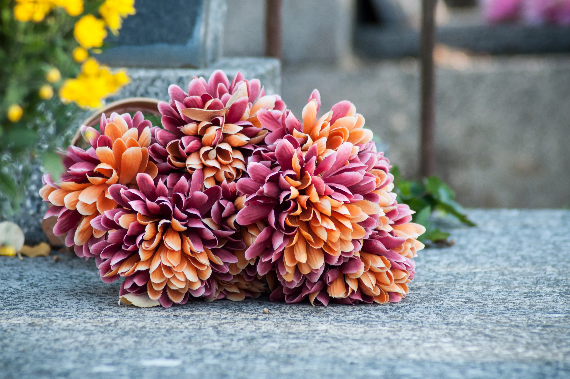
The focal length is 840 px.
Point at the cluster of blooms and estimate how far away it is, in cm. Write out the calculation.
Location: (236, 202)
Edges: (45, 182), (422, 227)
Size in pixels = √((422 - 45)² + (227 - 182)²) = 380 px
Actual size ≈ 32.5 cm
Distance from the camera = focal length × actual size / size in pixels = 840 × 32.5 / 380 = 71.8 cm
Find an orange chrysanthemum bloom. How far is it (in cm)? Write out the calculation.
Location: (98, 174)
Edges: (57, 234), (141, 113)
Size in pixels = √((141 - 57)² + (234 - 113)²) = 147 px
Actual size ≈ 12.7 cm
Distance from the camera = focal length × actual size / size in pixels = 840 × 12.7 / 147 = 72.6 cm
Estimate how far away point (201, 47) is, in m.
1.021
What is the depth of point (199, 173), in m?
0.724
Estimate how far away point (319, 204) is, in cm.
68.5
